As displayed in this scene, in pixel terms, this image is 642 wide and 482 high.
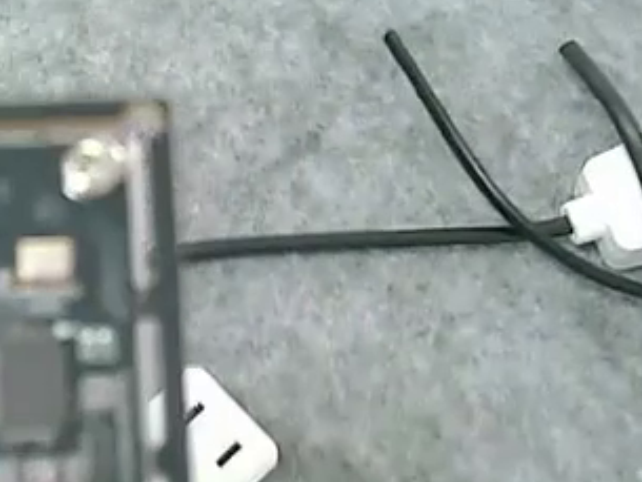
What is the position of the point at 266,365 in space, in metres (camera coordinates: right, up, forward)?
(-0.014, -0.031, 0.239)

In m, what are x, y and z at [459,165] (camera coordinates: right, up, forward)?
(0.038, 0.020, 0.271)

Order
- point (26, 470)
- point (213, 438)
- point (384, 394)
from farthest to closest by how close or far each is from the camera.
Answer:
point (384, 394), point (213, 438), point (26, 470)

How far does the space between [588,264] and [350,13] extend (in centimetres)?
9.5

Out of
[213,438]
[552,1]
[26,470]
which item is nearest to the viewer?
[26,470]

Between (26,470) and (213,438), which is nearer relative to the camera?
(26,470)

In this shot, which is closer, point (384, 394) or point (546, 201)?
point (384, 394)

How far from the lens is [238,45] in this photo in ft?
0.874

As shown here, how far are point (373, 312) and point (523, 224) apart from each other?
0.046 metres

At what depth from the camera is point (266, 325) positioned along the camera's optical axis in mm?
242

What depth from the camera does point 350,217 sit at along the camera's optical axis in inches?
10.14

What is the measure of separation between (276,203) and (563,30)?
4.03 inches

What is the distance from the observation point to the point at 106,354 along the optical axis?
0.097m

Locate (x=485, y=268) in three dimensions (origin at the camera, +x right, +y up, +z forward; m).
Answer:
(0.044, -0.008, 0.262)

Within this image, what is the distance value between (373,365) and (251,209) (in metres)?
0.052

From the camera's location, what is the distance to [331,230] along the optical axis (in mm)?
255

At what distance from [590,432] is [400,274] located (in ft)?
0.208

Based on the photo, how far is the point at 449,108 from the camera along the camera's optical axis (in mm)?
276

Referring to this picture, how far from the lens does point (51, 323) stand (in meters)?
0.095

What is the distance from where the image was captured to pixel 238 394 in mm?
235

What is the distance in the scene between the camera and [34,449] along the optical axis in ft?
0.303

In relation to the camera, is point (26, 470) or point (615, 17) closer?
point (26, 470)

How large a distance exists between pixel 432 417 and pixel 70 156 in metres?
0.165
